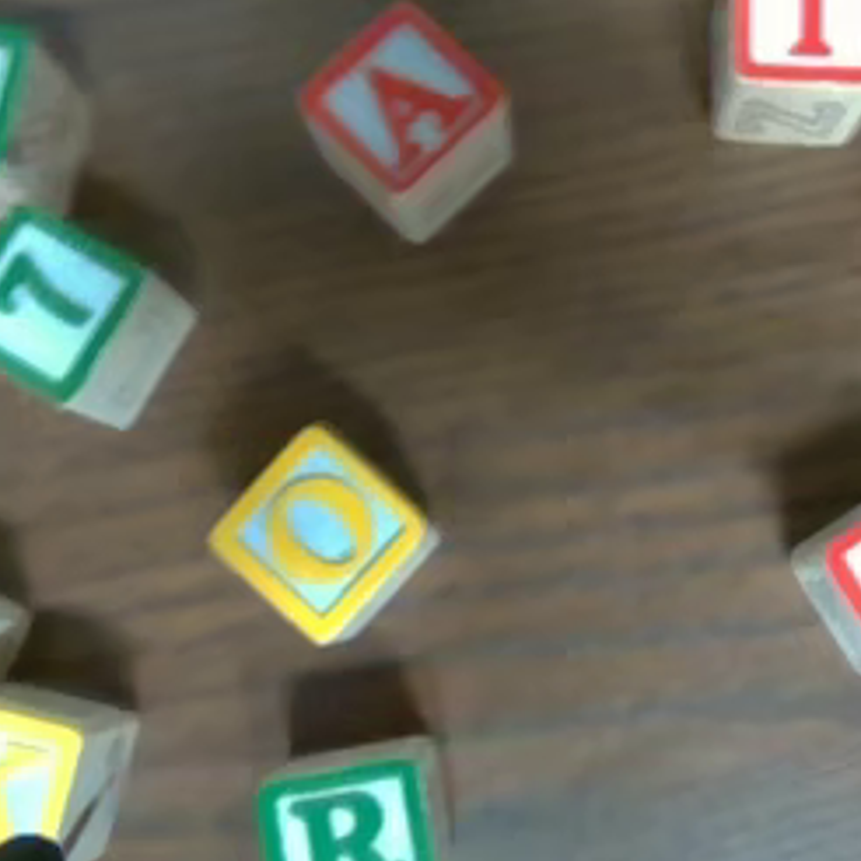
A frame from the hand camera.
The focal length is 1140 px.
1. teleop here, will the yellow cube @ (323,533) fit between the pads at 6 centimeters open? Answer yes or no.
Yes.
